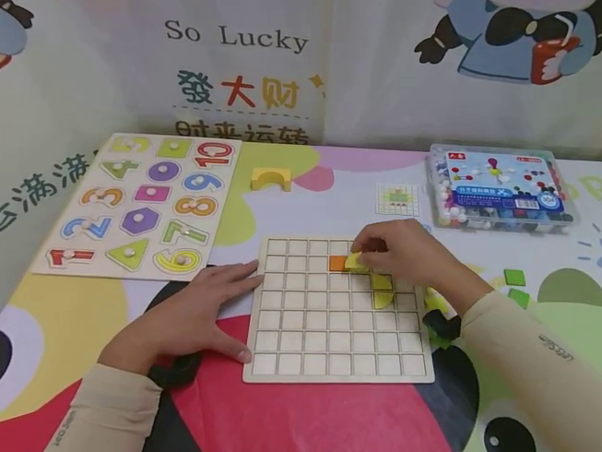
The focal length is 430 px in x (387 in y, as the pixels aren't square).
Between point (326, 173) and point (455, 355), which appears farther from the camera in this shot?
point (326, 173)

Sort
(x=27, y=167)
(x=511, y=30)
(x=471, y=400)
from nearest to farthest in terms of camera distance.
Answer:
(x=471, y=400), (x=511, y=30), (x=27, y=167)

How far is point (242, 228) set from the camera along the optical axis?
2.100 ft

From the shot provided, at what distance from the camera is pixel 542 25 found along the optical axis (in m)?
0.546

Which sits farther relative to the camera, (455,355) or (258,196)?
(258,196)

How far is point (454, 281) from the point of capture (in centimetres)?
44.8

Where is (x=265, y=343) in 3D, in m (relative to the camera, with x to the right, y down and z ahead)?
(-0.042, 0.155, 0.532)

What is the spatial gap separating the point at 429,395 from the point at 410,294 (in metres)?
0.133

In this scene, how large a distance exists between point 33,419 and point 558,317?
2.026 ft

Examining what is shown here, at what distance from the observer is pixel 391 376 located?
50.6cm

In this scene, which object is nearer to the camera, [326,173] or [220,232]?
[220,232]

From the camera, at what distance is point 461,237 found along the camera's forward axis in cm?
62.0

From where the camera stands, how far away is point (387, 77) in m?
0.657

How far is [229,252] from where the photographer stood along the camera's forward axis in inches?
24.01

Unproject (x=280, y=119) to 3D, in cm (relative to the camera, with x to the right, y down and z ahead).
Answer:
(-3.7, -21.4, 76.3)

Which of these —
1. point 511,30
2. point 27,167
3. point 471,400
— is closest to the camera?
point 471,400

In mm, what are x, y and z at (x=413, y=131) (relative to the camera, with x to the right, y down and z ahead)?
(205, -193, 753)

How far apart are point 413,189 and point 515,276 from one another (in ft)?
0.705

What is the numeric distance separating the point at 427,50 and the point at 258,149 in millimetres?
328

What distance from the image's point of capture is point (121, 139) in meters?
0.743

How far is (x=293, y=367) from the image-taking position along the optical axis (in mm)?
515

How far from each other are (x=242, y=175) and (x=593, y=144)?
63.3 centimetres

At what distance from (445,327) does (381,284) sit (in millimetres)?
118
